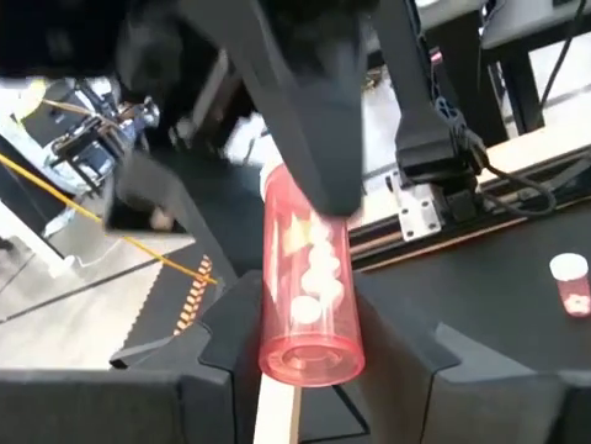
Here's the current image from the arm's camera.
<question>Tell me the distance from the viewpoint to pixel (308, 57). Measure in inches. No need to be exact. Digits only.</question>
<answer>4</answer>
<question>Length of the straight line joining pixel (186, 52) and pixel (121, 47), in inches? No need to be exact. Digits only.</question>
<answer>1</answer>
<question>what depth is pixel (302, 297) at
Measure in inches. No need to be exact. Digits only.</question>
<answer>3</answer>
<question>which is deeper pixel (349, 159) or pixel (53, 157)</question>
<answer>pixel (53, 157)</answer>
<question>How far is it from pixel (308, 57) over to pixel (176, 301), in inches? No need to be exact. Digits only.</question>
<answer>96</answer>
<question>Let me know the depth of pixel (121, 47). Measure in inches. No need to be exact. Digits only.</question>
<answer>6</answer>
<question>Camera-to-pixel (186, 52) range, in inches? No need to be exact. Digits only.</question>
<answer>6</answer>
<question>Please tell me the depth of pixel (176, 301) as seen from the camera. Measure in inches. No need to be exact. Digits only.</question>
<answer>93</answer>
